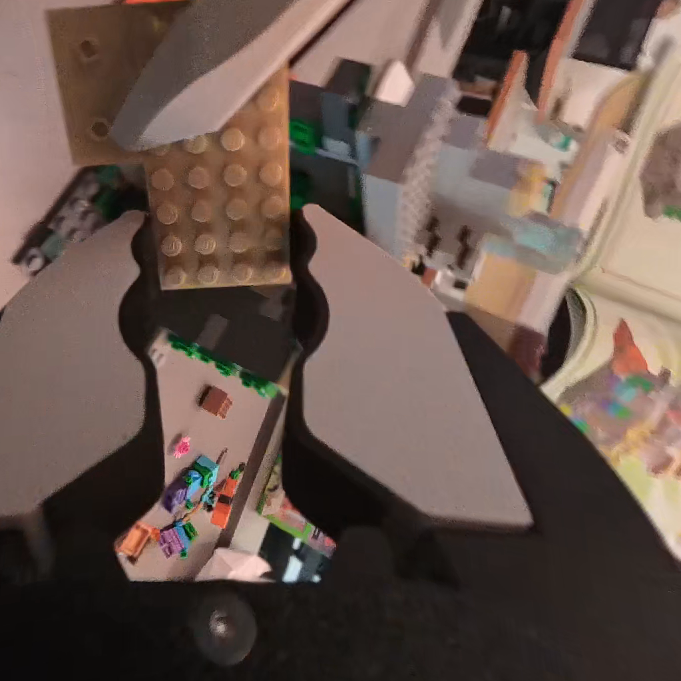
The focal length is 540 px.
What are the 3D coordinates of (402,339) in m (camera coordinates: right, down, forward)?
(0.009, -0.001, 0.093)

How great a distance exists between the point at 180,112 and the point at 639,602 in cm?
9.2

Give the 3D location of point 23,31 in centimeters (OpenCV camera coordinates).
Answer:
(-8.6, -8.4, 12.1)

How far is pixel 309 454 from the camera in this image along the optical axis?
75 mm

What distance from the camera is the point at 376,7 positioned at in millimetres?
341

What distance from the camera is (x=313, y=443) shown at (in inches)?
2.96

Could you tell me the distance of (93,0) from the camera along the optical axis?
0.449ft

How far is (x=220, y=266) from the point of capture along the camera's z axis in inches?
4.94

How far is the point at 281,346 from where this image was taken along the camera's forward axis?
0.23 metres

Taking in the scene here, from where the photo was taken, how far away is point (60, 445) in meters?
0.07

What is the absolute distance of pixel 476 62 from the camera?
1.95 metres

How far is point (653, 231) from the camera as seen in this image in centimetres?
44.6

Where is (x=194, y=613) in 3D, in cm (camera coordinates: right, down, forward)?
(-1.4, 2.5, 5.4)
